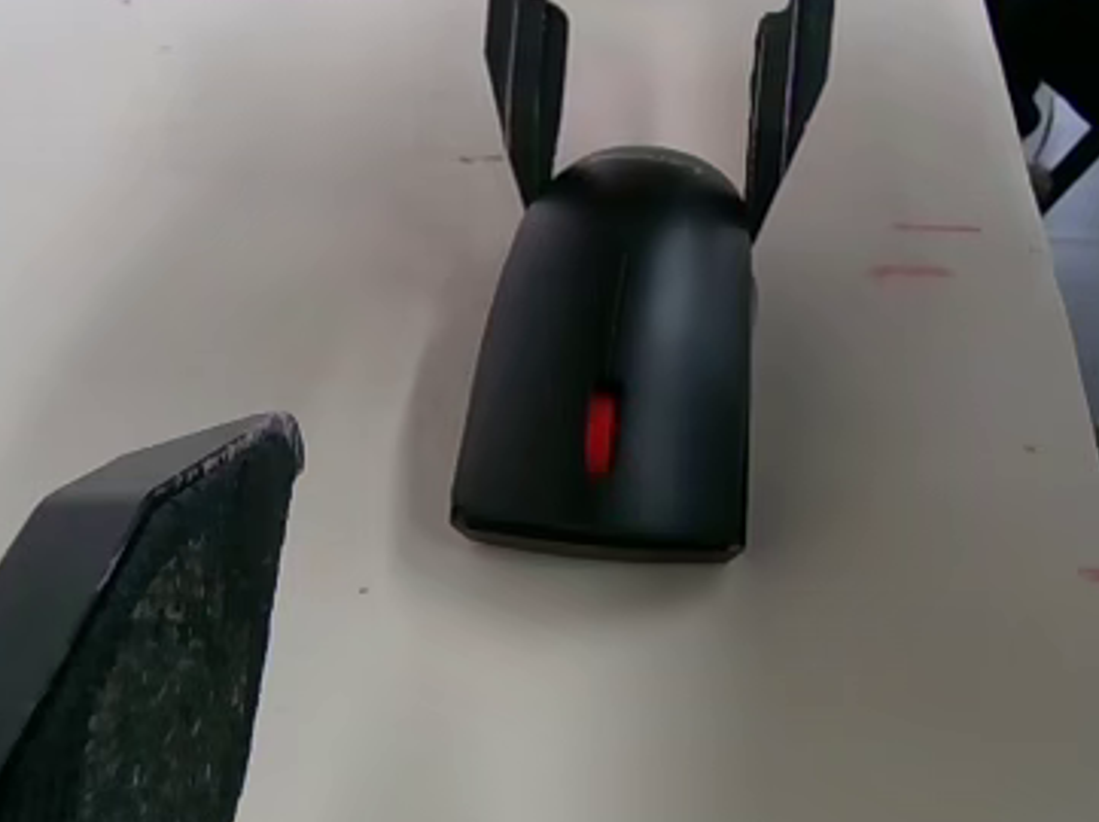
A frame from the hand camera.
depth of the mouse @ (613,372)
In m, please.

The camera is 0.24 m from the mouse @ (613,372).

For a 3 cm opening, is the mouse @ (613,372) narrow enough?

No.

